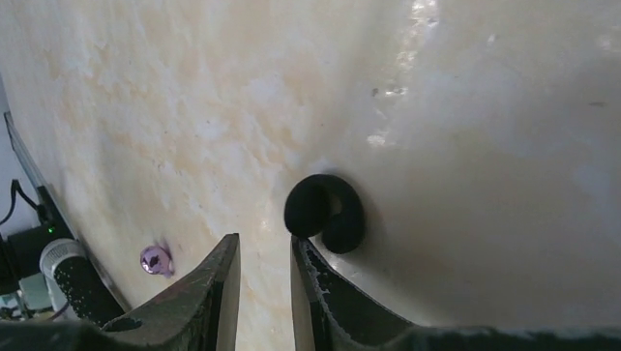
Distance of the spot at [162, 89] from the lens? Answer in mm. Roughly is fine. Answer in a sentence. The spot at [162, 89] sits 208 mm from the camera.
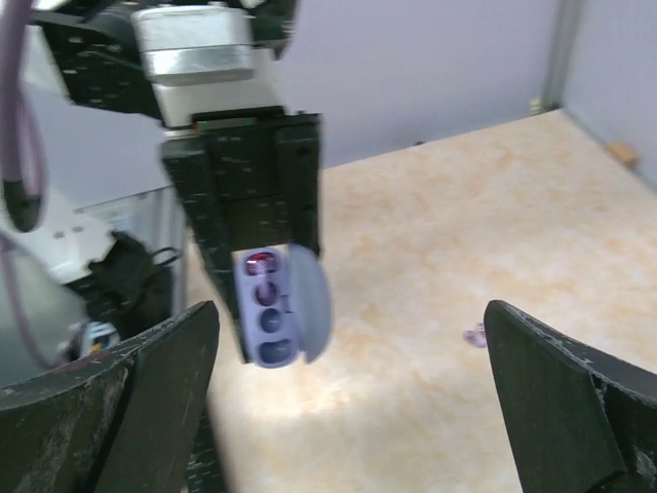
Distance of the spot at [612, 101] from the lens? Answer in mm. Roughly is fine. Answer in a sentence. The spot at [612, 101] sits 703 mm from the camera.
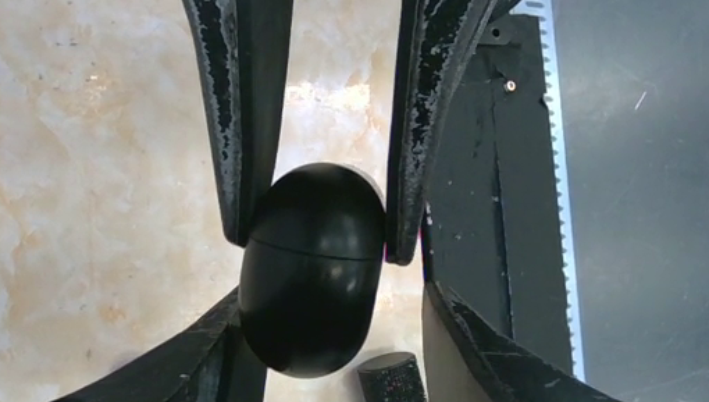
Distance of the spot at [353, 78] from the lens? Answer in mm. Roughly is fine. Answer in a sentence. The spot at [353, 78] sits 421 mm from the camera.
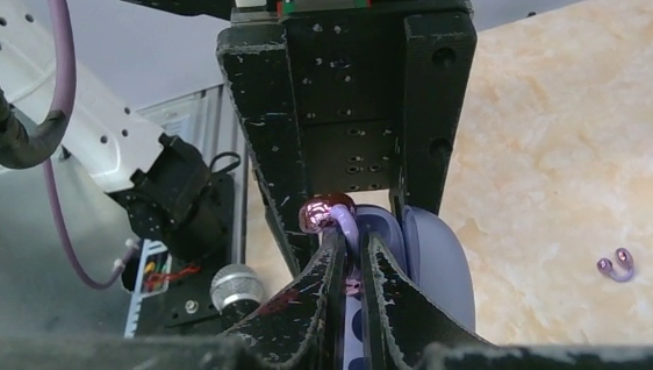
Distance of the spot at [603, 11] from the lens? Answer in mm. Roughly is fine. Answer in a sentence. The spot at [603, 11] sits 643 mm from the camera.
